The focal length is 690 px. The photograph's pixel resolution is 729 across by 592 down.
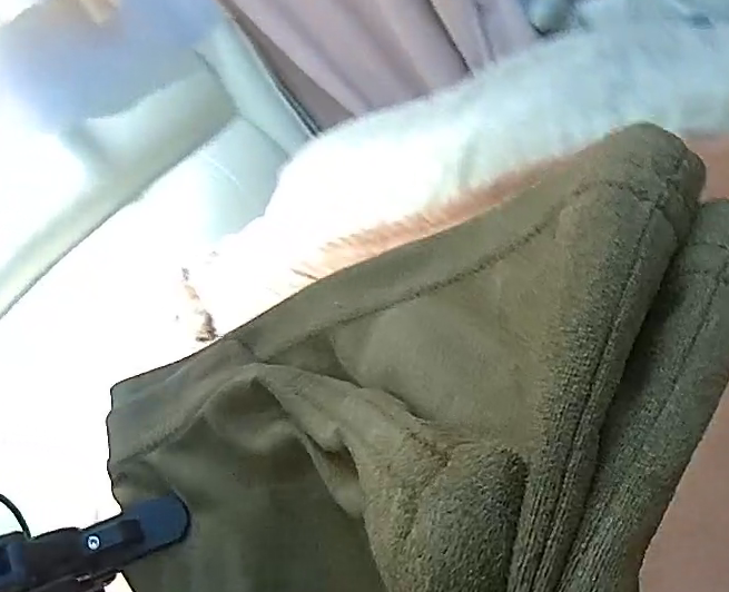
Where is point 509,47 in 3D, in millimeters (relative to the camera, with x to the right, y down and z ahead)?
(302, -582, 1517)

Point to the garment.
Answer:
(478, 430)

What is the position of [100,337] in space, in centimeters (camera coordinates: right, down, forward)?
(-53.2, 6.1, 133.9)

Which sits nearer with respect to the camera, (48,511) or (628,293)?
(628,293)

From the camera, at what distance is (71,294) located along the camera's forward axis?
1.347 m

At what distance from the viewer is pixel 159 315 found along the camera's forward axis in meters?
1.435

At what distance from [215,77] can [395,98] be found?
0.512 metres

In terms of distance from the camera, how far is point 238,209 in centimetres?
169.2

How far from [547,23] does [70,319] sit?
3.940ft

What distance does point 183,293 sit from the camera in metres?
1.470

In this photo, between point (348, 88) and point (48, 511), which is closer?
point (48, 511)

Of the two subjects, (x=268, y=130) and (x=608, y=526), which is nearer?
(x=608, y=526)

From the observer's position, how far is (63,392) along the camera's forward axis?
1252 mm

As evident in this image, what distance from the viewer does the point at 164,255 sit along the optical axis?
4.978 ft

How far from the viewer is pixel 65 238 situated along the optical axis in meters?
1.380

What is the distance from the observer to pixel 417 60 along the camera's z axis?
164.6 centimetres

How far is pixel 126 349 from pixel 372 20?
957 mm

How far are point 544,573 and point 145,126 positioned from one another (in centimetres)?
171.3
